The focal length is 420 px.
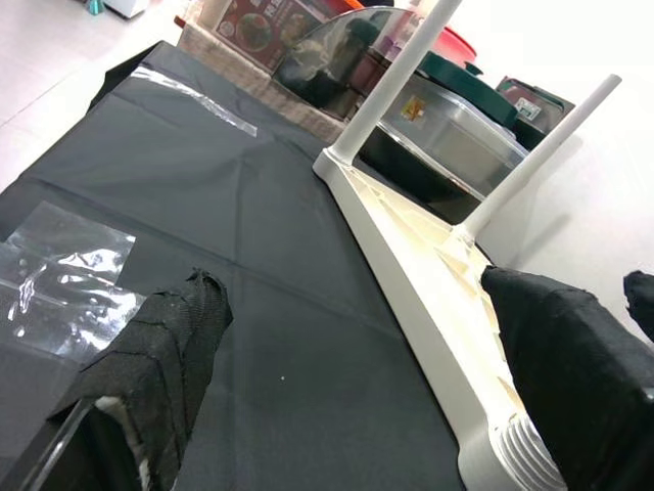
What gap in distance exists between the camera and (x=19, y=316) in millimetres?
183

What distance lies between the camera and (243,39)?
42.32 inches

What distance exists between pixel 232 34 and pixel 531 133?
79.4 centimetres

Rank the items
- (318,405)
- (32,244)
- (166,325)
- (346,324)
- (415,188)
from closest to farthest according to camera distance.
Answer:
(166,325) → (32,244) → (318,405) → (346,324) → (415,188)

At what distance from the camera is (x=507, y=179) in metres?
0.786

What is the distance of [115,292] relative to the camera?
22.8 centimetres

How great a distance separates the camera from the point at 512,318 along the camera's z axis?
0.093 meters

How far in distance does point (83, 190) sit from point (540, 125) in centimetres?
103.7

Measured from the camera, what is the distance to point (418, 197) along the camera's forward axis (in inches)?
38.38

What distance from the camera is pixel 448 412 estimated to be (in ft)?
1.107

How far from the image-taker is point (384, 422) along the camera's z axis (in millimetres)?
289

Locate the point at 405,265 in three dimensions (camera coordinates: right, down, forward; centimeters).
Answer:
(8.3, 2.0, 47.0)

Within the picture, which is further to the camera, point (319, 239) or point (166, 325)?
point (319, 239)

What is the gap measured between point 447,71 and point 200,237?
79.6cm

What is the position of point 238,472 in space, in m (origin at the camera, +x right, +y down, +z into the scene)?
(-0.042, 0.103, 0.191)

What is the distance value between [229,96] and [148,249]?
1.557 ft

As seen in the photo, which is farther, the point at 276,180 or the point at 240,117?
the point at 240,117

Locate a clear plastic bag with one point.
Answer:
[61, 275]
